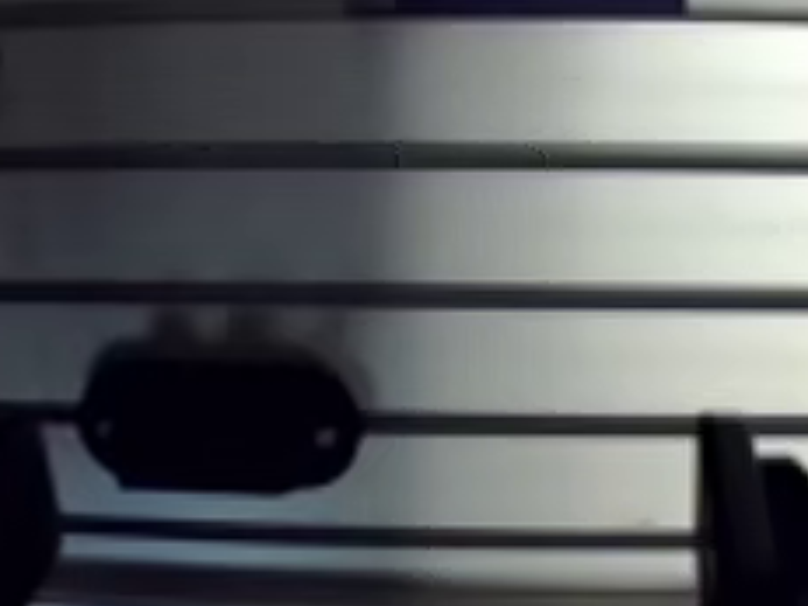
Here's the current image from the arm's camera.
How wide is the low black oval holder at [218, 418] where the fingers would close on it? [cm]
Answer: 5.2
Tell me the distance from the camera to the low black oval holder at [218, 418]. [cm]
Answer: 45.4
